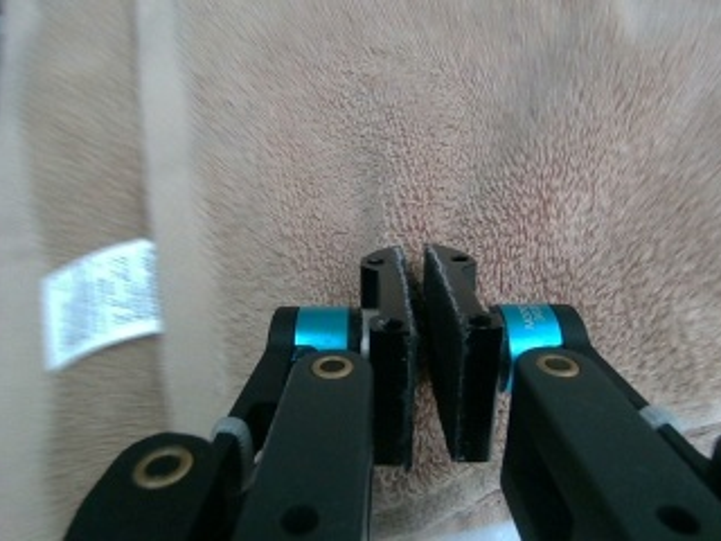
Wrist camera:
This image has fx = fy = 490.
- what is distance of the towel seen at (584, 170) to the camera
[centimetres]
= 16
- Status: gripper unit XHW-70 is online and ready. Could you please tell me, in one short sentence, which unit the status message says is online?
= The status message says that gripper unit XHW-70 is online.
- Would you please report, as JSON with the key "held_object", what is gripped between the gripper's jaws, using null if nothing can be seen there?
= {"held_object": null}
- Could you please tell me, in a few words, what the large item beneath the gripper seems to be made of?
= Soft, fluffy fabric
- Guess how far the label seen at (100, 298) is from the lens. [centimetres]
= 15
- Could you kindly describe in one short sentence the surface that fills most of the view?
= The view is mostly filled by a fuzzy, beige-brown cloth with a smoother pale band on the left.
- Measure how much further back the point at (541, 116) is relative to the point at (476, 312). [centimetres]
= 9
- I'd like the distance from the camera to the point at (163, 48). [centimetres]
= 20
